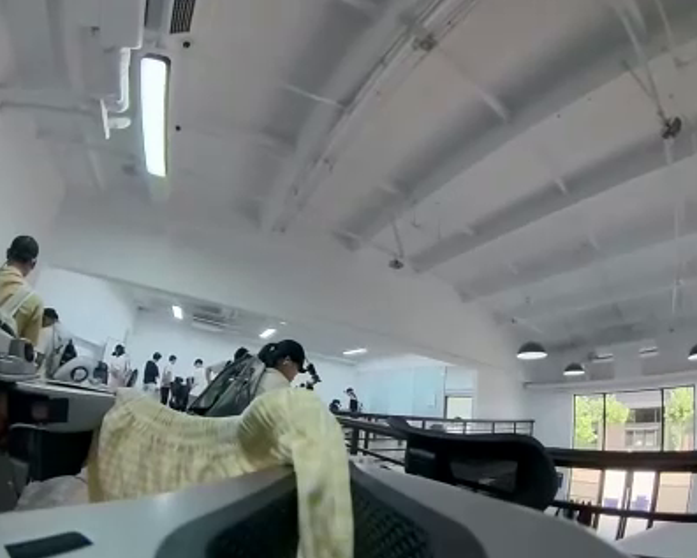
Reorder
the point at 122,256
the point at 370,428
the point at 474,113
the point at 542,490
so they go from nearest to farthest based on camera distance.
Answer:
the point at 542,490 < the point at 370,428 < the point at 474,113 < the point at 122,256

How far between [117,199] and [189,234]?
3.993 ft

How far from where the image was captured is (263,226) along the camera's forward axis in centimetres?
391.3

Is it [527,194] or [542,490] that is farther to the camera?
[527,194]

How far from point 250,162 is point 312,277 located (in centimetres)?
192.1

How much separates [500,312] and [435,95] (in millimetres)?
5148

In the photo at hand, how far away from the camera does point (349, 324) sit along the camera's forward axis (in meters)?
4.393

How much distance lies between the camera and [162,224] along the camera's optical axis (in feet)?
10.883

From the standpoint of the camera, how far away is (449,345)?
5.281m

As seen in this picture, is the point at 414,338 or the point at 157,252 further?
the point at 414,338

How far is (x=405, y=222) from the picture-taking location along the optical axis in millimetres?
4118

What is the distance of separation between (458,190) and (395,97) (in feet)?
5.050

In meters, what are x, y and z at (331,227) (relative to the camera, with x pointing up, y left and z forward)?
(0.794, 0.254, 4.144)

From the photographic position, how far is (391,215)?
3729 millimetres

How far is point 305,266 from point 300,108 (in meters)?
2.333

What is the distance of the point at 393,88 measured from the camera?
206.1 centimetres

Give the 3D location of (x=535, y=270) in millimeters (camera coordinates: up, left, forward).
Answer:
(281, -3447, 4419)

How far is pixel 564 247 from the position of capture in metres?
3.843

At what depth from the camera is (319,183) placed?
306.3 centimetres

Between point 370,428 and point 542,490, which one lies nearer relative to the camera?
point 542,490

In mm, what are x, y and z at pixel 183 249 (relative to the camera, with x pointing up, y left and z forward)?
(494, 2295, 3412)

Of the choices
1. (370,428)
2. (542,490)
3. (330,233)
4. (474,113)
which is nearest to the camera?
(542,490)

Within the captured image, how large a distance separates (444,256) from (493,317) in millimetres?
2759
